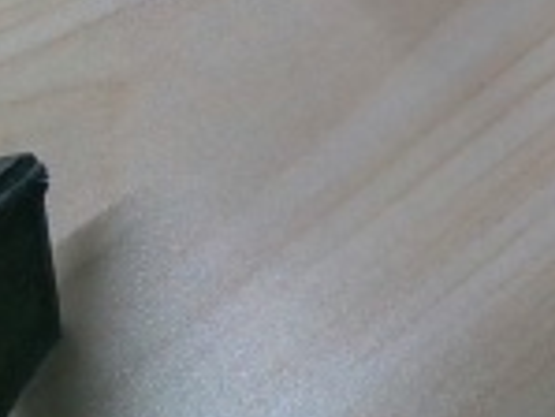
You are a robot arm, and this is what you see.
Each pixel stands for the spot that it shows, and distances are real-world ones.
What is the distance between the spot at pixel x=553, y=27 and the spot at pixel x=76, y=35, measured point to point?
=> Between the spot at pixel x=553, y=27 and the spot at pixel x=76, y=35, the distance is 6.9 centimeters.
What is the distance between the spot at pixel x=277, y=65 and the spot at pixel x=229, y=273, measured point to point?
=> Between the spot at pixel x=277, y=65 and the spot at pixel x=229, y=273, the distance is 3.0 centimeters.
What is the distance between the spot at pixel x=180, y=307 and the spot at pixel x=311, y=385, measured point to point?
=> Between the spot at pixel x=180, y=307 and the spot at pixel x=311, y=385, the distance is 1.9 centimeters.
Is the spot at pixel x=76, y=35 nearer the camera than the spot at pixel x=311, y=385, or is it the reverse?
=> Between the spot at pixel x=76, y=35 and the spot at pixel x=311, y=385, the one more in the foreground is the spot at pixel x=311, y=385.
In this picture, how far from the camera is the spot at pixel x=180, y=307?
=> Measured from the camera, the spot at pixel x=180, y=307 is 10.3 centimeters away.
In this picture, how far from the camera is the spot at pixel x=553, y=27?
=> The estimated depth of the spot at pixel x=553, y=27 from the camera is 11.1 centimeters.
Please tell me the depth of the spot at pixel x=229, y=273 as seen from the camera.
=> The spot at pixel x=229, y=273 lies at roughly 10.4 centimeters from the camera.
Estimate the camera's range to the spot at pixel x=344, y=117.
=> From the lens, the spot at pixel x=344, y=117 is about 10.9 centimeters away.
